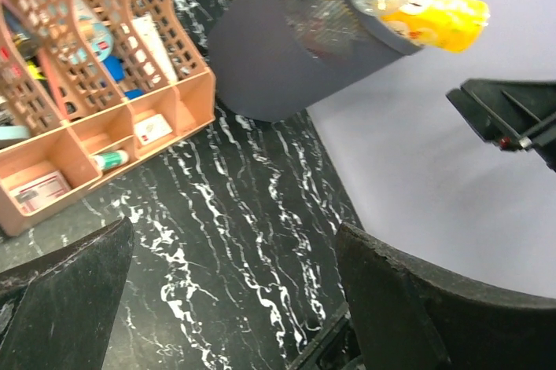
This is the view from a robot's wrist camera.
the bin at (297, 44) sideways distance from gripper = Right: 3.5 inches
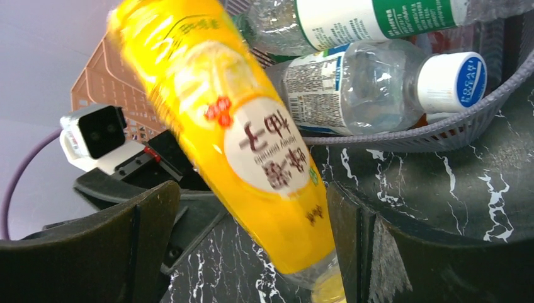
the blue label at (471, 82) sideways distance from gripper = Right: 4.4 inches
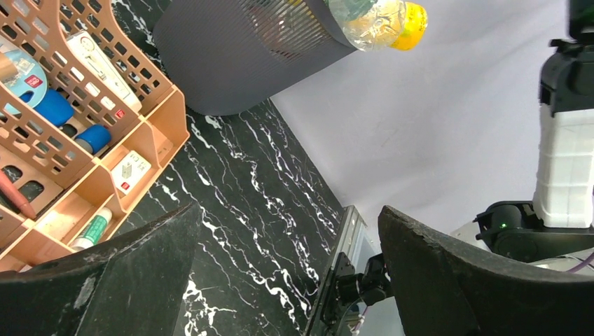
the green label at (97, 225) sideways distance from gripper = Left: 7.8 inches
